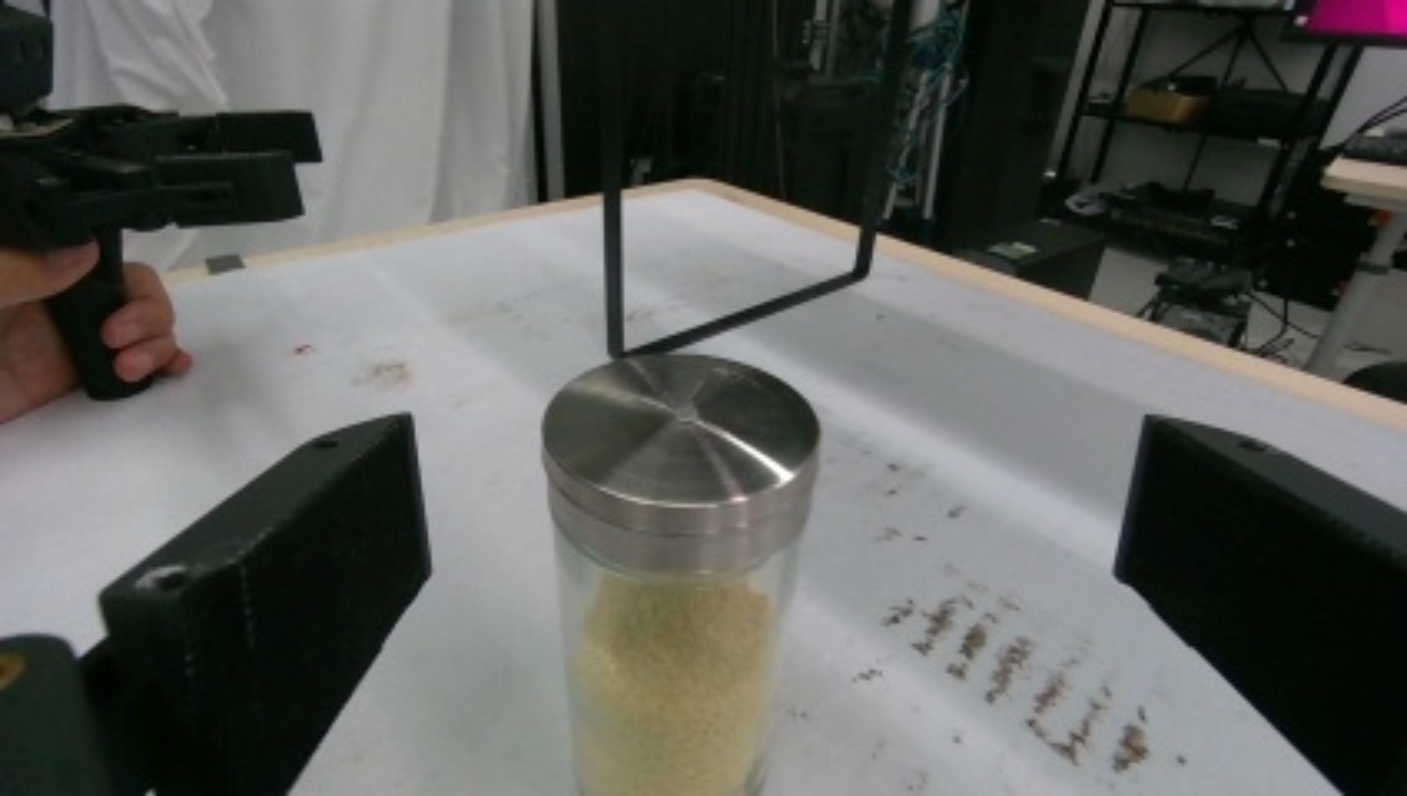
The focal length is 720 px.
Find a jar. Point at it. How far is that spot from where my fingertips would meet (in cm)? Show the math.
Where the fingertips would meet: pixel (760, 438), depth ≈ 11.2 cm
Jar: pixel (681, 562), depth ≈ 11.4 cm
Ahead = object depth − fingertip depth = 11.4 − 11.2 = 0.2 cm
Right of the fingertips ≈ -1.2 cm
Down from the fingertips ≈ 2.0 cm
Straight-line distance = √(ahead² + right² + down²) = √(0.2² + (-1.2)² + 2.0²) = 2.3 cm
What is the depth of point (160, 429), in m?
0.29
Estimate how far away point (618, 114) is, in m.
0.30
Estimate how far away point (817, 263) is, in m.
0.49
